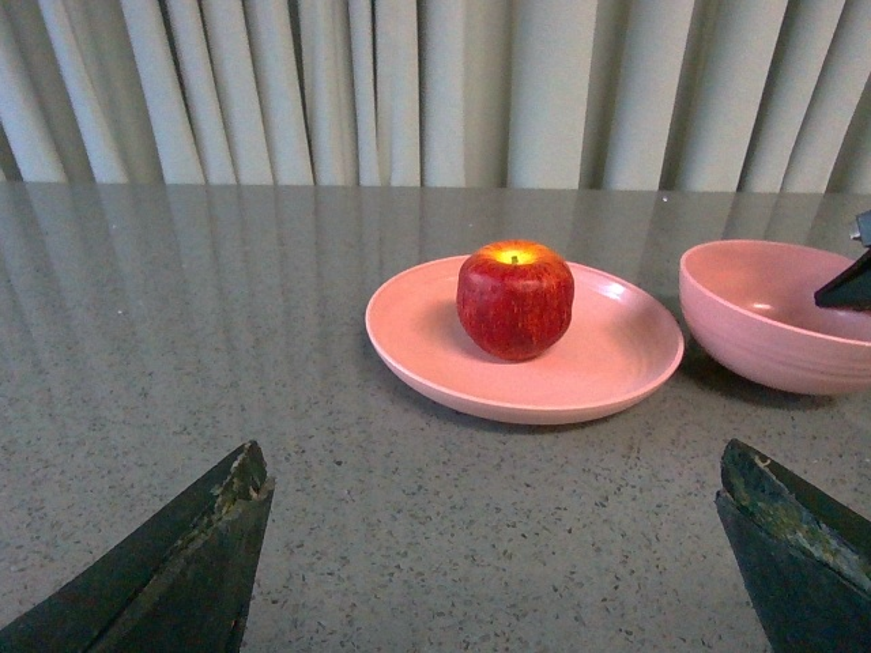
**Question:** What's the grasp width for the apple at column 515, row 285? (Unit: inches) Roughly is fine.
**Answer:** 3 in

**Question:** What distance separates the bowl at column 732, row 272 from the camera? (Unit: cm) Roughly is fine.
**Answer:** 38 cm

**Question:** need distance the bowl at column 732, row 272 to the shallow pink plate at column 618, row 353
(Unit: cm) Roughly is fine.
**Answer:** 11 cm

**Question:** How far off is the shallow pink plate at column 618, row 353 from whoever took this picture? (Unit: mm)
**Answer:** 347 mm

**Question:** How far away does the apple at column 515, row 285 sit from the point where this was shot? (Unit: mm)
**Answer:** 302 mm

